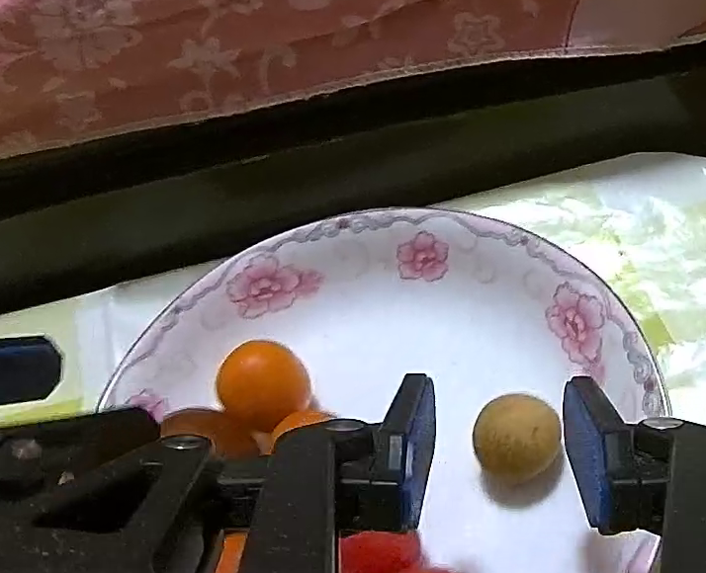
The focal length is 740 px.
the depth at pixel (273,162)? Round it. 28 cm
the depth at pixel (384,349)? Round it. 25 cm
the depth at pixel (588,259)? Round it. 25 cm
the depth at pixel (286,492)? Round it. 9 cm
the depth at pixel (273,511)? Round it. 8 cm
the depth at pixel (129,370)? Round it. 25 cm
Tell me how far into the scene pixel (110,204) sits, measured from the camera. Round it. 29 cm
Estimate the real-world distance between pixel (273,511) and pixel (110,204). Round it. 24 cm
